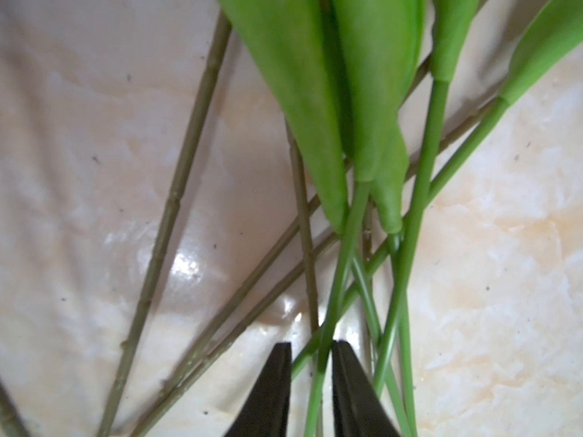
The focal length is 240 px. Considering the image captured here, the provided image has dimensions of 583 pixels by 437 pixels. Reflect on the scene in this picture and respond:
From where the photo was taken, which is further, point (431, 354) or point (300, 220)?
point (431, 354)

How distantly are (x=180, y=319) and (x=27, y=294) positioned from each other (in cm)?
5.0

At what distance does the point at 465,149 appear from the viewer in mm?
96

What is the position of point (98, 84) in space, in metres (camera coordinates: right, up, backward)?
(-0.058, 0.038, -0.078)

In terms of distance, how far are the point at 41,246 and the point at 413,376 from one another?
0.560 feet

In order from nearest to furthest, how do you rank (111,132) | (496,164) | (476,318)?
(111,132) < (496,164) < (476,318)

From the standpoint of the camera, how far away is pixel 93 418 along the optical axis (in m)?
0.108

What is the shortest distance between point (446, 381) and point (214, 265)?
14.2 centimetres

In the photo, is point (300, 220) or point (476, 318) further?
point (476, 318)

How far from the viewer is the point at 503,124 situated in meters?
0.098

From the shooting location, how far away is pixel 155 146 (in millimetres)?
85

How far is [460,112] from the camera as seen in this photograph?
0.094 m

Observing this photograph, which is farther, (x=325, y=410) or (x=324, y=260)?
(x=325, y=410)

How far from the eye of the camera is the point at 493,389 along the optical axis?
142 mm

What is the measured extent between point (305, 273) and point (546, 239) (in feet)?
0.417

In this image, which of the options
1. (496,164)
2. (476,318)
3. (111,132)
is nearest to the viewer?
(111,132)

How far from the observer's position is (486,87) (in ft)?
0.304

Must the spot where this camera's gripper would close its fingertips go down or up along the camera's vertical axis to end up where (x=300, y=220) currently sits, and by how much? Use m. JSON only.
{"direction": "up", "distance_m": 0.049}

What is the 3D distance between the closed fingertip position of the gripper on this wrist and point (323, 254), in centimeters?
3.7

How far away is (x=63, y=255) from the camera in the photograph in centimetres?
9.0

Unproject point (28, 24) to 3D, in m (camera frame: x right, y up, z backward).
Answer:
(-0.072, 0.050, -0.073)

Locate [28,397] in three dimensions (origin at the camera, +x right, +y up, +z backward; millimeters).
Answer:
(-100, -64, -102)

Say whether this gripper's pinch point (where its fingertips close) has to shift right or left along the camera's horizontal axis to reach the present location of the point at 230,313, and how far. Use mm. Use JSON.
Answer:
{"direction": "left", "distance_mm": 32}

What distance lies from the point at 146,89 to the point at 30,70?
30 mm

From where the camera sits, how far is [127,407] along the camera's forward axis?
0.109 m

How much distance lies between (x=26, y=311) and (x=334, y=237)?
113 millimetres

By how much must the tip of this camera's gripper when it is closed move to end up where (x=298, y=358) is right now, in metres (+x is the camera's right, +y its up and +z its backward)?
(-0.004, -0.009, -0.014)
